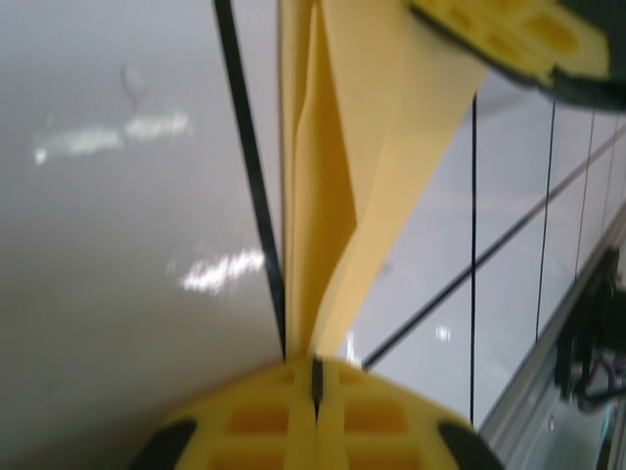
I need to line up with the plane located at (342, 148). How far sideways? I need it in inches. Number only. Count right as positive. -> +0.2
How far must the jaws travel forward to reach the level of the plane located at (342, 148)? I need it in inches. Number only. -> 0.9
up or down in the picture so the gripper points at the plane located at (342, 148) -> up
